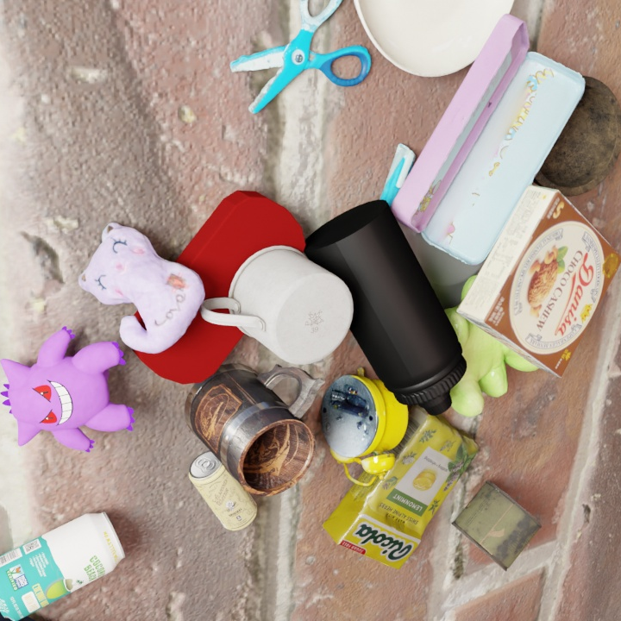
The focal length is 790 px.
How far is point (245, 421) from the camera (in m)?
0.67
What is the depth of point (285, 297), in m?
0.61
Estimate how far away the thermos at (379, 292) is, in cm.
73.7
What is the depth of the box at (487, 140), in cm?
74.1
